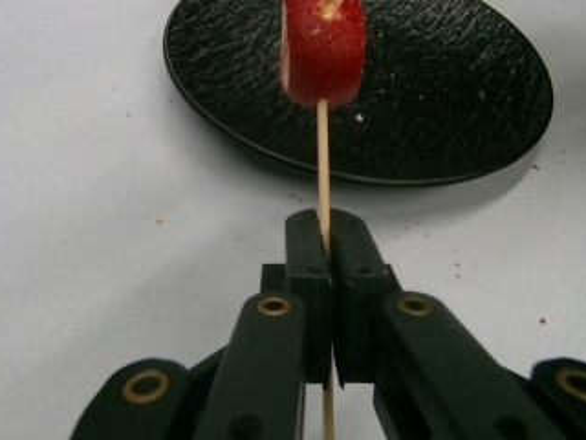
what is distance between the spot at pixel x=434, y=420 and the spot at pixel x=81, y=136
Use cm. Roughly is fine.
19 cm
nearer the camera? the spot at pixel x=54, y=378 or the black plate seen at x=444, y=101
the spot at pixel x=54, y=378
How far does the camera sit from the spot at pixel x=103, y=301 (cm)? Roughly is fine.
14 cm
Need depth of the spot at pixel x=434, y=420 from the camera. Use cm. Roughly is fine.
5 cm
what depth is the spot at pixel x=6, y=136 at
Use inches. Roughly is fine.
7 in
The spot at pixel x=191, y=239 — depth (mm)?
161 mm
